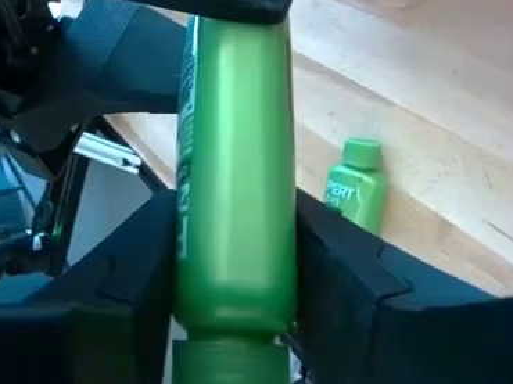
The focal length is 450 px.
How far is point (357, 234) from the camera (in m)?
0.08
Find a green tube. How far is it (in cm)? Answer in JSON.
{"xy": [236, 283], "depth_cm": 7.8}
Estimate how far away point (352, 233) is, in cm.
7.9
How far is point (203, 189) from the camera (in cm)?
8.6
